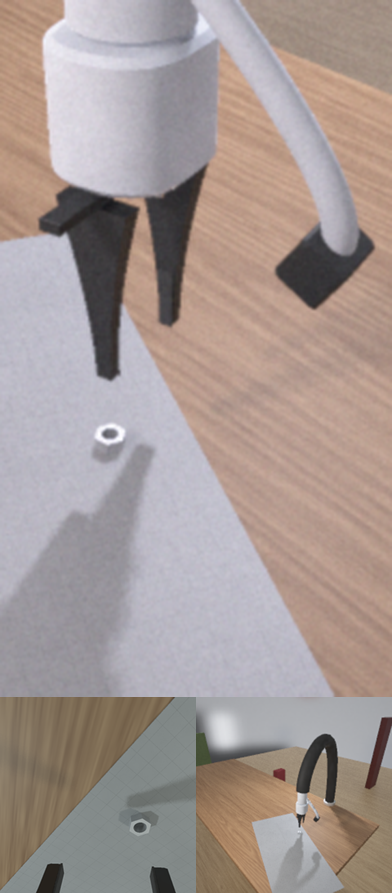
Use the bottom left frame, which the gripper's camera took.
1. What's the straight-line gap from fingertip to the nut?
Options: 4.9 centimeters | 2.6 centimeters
4.9 centimeters
